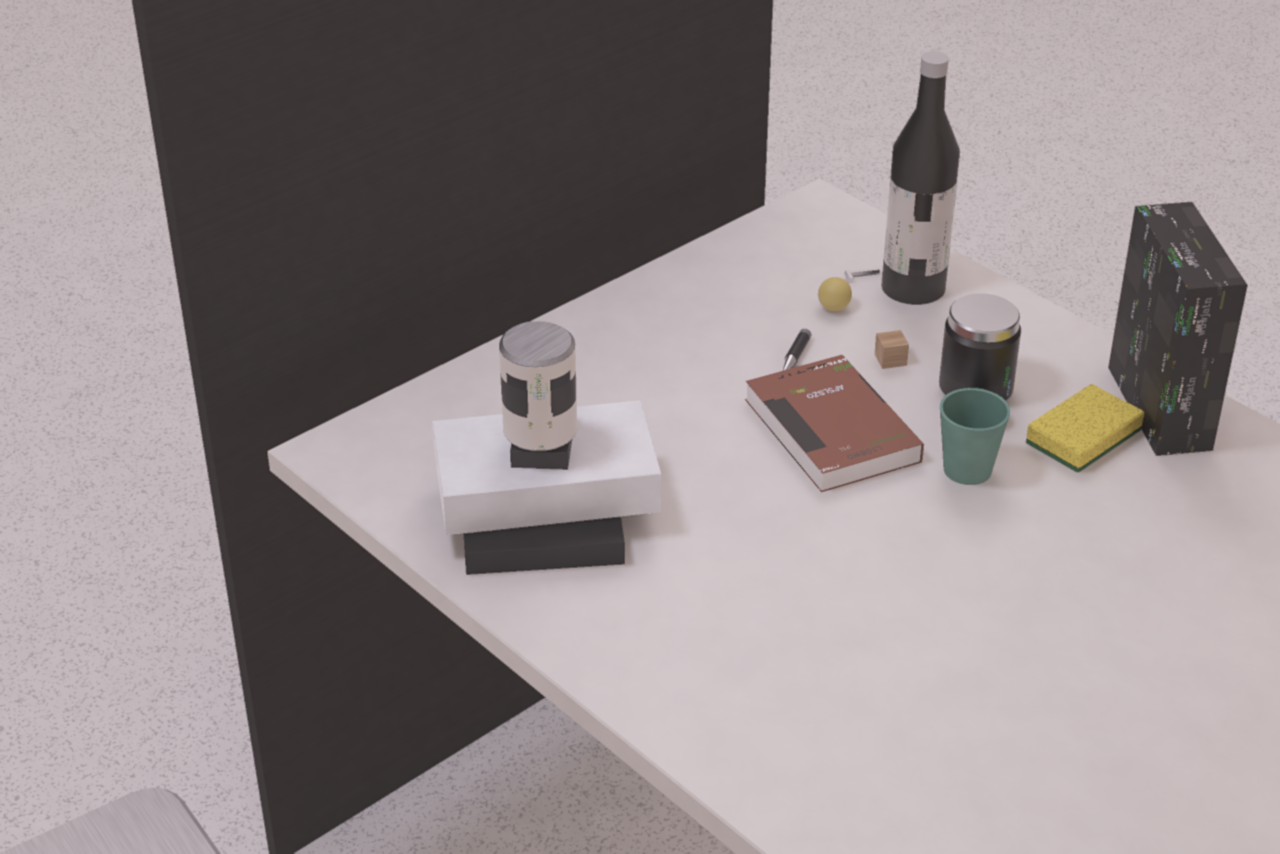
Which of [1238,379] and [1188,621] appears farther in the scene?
[1238,379]

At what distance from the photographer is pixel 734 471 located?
2.213 meters

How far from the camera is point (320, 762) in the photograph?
2715 mm

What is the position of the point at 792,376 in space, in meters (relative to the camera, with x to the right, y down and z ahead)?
(0.167, -0.055, 2.303)

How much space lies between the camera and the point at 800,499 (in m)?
2.177

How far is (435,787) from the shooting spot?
285.7 centimetres

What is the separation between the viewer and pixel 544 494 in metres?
2.075

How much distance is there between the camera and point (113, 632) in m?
3.100

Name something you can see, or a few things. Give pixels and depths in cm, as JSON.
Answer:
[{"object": "book", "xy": [833, 423], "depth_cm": 223.6}, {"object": "box", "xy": [1176, 327], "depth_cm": 214.1}]

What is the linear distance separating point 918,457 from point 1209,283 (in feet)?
1.135

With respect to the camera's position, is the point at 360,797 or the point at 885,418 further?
the point at 360,797

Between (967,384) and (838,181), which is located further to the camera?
(838,181)

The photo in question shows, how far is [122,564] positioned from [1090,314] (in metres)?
1.728

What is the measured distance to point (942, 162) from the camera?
234.7cm

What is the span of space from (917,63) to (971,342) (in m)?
2.367

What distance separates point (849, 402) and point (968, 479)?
6.33 inches

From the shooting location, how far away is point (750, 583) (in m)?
2.074

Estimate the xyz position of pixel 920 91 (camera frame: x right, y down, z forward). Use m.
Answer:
(0.309, -0.370, 2.324)
